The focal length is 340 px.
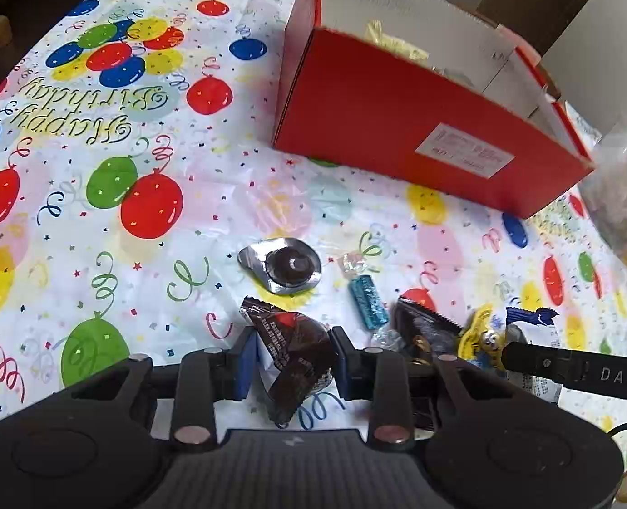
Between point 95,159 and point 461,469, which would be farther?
point 95,159

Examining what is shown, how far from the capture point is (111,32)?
0.26m

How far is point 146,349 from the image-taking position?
0.16 metres

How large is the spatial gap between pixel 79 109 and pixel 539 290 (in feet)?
1.46

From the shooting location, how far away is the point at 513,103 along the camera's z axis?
33.7cm

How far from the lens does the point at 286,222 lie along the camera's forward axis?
22.2 cm

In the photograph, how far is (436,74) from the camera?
0.564 ft

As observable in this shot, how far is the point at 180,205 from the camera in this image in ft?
0.67

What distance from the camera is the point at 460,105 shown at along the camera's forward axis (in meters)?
0.19

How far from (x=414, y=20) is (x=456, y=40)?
0.06 metres

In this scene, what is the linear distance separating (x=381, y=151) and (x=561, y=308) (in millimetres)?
254

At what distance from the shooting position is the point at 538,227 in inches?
12.79

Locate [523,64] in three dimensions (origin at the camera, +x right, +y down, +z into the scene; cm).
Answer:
(26.3, -23.2, 31.1)

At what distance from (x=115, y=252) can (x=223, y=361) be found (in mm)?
118

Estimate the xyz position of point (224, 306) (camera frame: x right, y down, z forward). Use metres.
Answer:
(-0.050, 0.030, 0.187)

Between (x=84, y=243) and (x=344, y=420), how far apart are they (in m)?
0.19

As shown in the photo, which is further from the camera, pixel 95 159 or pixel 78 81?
pixel 78 81

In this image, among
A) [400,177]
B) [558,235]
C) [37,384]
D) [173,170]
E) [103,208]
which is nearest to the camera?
[37,384]

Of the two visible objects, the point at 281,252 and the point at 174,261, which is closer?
the point at 174,261

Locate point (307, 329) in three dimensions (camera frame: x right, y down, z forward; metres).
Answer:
(-0.003, 0.034, 0.150)

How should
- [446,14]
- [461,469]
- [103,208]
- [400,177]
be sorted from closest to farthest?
[461,469] → [103,208] → [400,177] → [446,14]

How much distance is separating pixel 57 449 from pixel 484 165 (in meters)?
0.30

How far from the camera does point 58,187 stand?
179 mm
